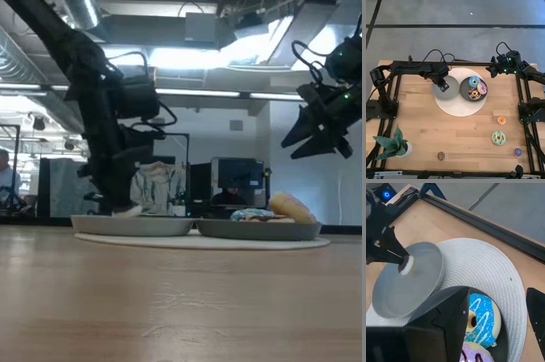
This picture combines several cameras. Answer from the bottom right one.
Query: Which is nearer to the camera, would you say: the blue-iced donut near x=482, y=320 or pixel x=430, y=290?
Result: The blue-iced donut near x=482, y=320
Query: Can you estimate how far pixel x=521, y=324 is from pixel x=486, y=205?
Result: 67.8 in
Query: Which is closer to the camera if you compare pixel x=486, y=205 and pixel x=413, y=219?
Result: Pixel x=413, y=219
